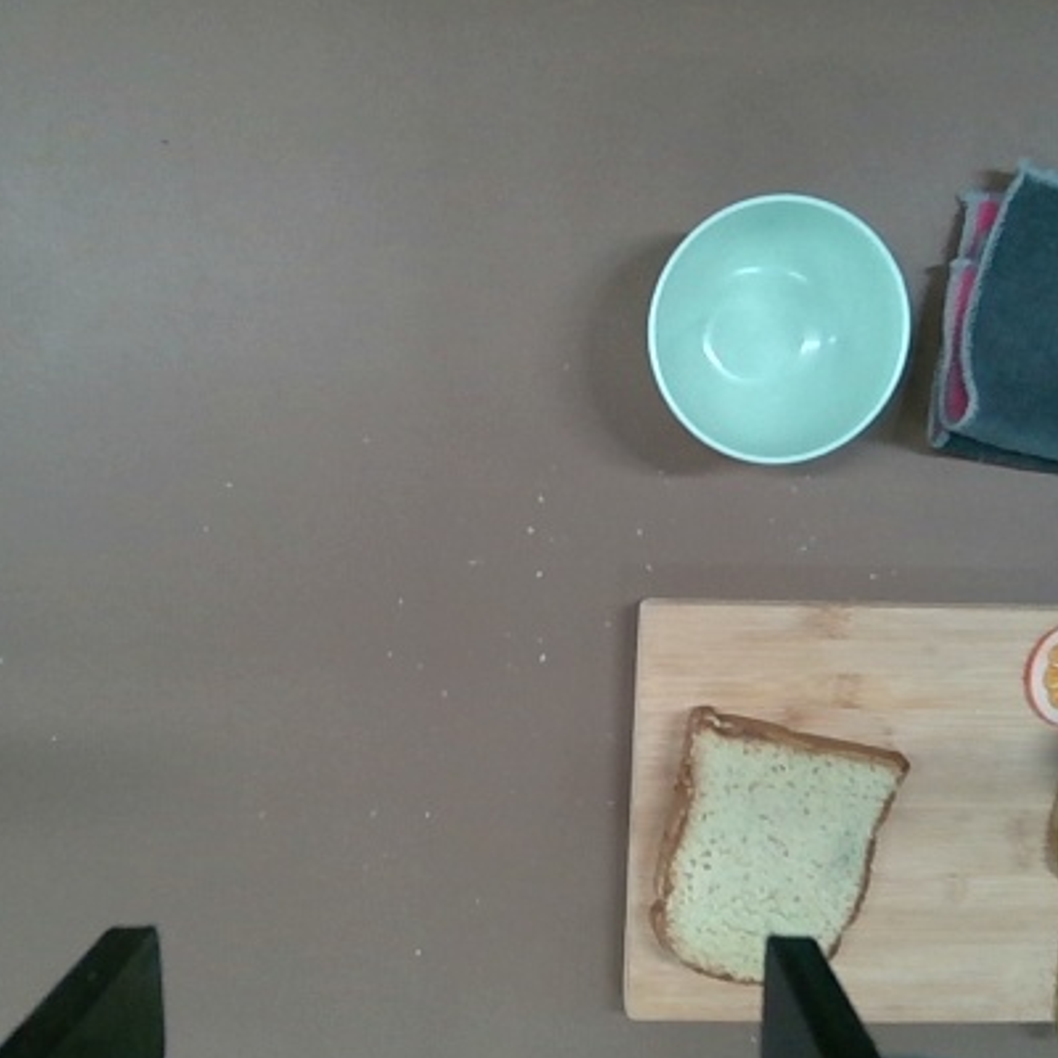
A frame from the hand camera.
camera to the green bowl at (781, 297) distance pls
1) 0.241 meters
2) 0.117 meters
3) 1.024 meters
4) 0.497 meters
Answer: 4) 0.497 meters
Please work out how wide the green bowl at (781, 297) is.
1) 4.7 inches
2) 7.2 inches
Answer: 1) 4.7 inches
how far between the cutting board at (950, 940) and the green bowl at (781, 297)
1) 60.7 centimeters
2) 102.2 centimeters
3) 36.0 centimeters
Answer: 3) 36.0 centimeters
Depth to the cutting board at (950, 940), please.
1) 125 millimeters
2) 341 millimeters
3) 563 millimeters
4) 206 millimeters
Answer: 3) 563 millimeters
